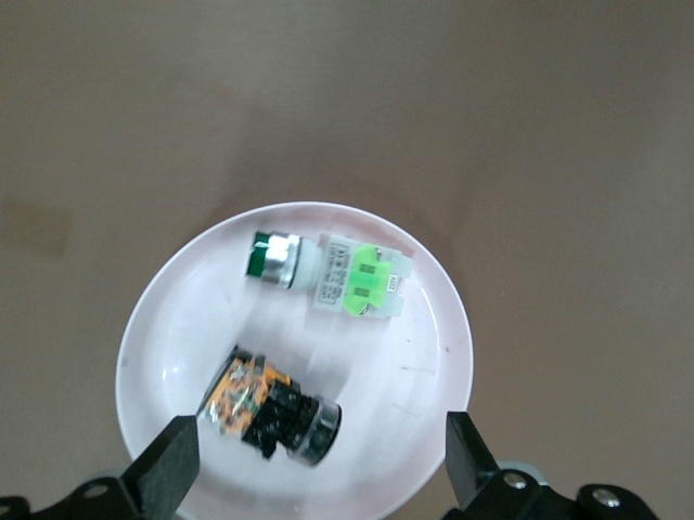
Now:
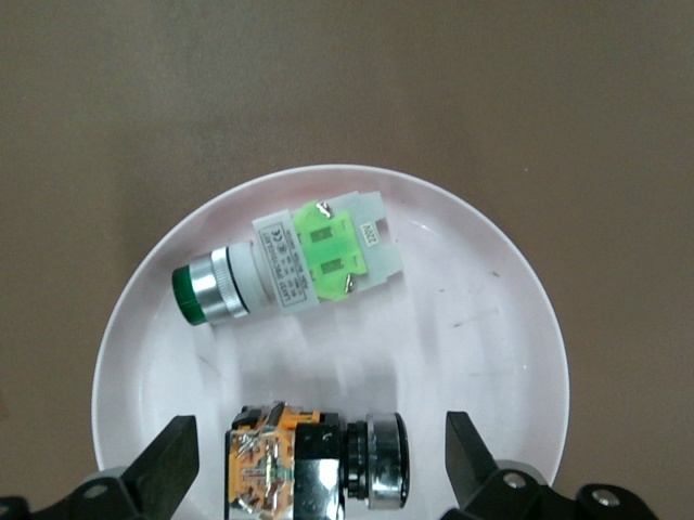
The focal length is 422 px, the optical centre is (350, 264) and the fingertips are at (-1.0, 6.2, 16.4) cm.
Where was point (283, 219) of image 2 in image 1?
[351, 245]
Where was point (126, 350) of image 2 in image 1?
[183, 263]
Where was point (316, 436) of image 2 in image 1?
[284, 393]
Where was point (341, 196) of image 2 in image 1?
[390, 249]
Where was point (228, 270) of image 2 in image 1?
[296, 255]
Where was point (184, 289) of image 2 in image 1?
[260, 251]
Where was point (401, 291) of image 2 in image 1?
[384, 327]
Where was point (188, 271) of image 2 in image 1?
[267, 239]
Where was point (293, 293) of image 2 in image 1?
[328, 295]
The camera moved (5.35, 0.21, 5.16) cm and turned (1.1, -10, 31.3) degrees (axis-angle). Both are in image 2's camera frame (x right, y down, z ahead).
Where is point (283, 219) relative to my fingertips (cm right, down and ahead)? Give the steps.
In image 1: (351, 245)
Lens distortion: small
With the camera's turn undone = (351, 245) rotated by (-1.1, 10, -31.3) degrees = (414, 235)
Disparity in x = 414 − 283 = 131 px
Pixels from centre = 414 − 350 = 64 px
Depth = (focal length × move right − pixels from centre × move ahead) ÷ disparity = (422 × 5.35 − 64 × 5.16) ÷ 131 = (2257.7 − 330.24) ÷ 131 = 1927.46 ÷ 131 = 14.7 cm
Right of the camera = (x − centre x) × depth ÷ focal length = (283 − 350) × 14.7 ÷ 422 = -2.3 cm
Down from the camera = (y − centre y) × depth ÷ focal length = (219 − 264) × 14.7 ÷ 422 = -1.6 cm
Offset = (right, down, depth) − fingertips = (-2.3, -1.6, 14.7) − (-1.0, 6.2, 16.4) = (-1.3, -7.8, -1.7) cm
Between the fingers? no
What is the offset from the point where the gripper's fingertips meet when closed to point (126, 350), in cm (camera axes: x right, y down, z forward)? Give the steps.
In image 1: (183, 263)
Lens distortion: small
With the camera's turn undone = (183, 263) rotated by (-1.1, 10, -31.3) degrees = (284, 334)
Disparity in x = 284 − 126 = 158 px
Pixels from centre = 284 − 350 = -66 px
Depth = (focal length × move right − pixels from centre × move ahead) ÷ disparity = (422 × 5.35 − (-66) × 5.16) ÷ 158 = (2257.7 − (-340.56)) ÷ 158 = 2598.26 ÷ 158 = 16.4 cm
Right of the camera = (x − centre x) × depth ÷ focal length = (126 − 350) × 16.4 ÷ 422 = -8.7 cm
Down from the camera = (y − centre y) × depth ÷ focal length = (350 − 264) × 16.4 ÷ 422 = 3.3 cm
Offset = (right, down, depth) − fingertips = (-8.7, 3.3, 16.4) − (-1.0, 6.2, 16.4) = (-7.7, -2.9, 0.0) cm
Between the fingers? no
